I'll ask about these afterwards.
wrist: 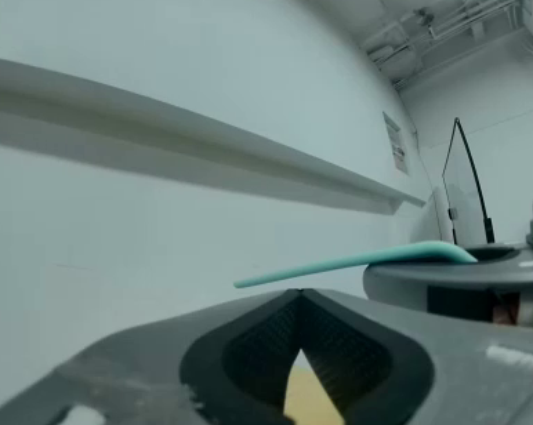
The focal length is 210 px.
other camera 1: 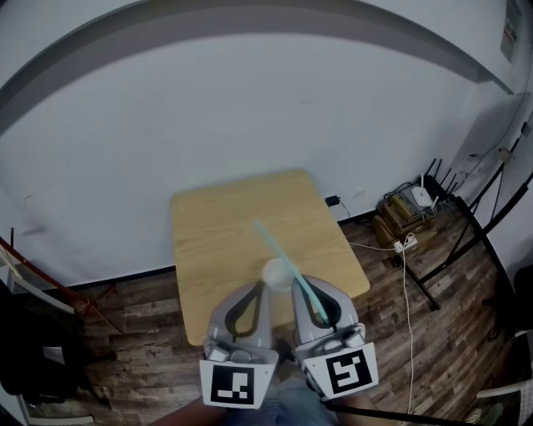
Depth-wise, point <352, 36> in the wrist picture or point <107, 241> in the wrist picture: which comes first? point <107, 241> in the wrist picture
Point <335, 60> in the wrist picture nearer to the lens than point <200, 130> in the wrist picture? No.
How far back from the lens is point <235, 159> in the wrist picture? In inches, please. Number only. 29.3
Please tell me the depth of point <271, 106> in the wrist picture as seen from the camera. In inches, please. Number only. 27.0
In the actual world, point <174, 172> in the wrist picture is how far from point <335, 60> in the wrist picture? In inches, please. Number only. 48.5
